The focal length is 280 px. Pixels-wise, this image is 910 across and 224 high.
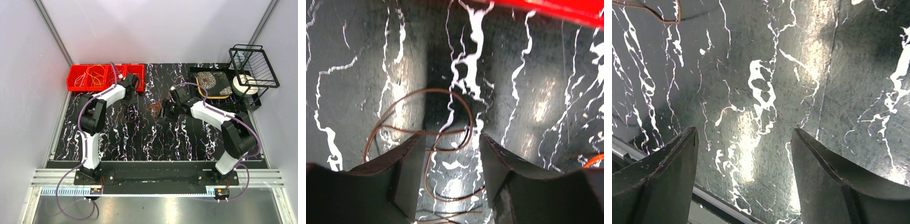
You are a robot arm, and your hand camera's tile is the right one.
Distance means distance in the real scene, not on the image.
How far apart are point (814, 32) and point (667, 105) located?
20.2 cm

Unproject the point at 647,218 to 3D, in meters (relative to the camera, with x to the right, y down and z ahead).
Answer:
(-0.030, 0.028, 0.074)

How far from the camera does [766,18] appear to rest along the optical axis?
19.3 cm

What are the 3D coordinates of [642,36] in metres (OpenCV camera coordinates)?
(-0.123, -0.078, 0.279)

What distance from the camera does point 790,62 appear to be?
20.1 centimetres

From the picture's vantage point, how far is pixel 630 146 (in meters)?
0.432

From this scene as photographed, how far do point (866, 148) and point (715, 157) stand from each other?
0.171 m

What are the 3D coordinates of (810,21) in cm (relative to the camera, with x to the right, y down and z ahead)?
(3.2, -5.8, 17.8)

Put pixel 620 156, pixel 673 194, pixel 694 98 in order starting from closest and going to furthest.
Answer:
pixel 673 194 < pixel 694 98 < pixel 620 156

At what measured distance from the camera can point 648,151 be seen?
1.323 feet

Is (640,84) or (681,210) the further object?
(640,84)

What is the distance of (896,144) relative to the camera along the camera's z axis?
0.190 meters

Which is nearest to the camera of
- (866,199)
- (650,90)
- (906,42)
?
(866,199)

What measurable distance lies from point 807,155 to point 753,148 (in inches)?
6.41

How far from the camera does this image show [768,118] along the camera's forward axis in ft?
0.787

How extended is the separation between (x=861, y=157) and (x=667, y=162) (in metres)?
0.157

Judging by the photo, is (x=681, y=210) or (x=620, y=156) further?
(x=620, y=156)

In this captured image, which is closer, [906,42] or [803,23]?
[906,42]

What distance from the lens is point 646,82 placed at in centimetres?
31.8

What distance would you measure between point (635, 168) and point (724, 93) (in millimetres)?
168

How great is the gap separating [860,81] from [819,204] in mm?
108

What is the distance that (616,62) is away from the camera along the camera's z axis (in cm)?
33.1

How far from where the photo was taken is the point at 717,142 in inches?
11.77
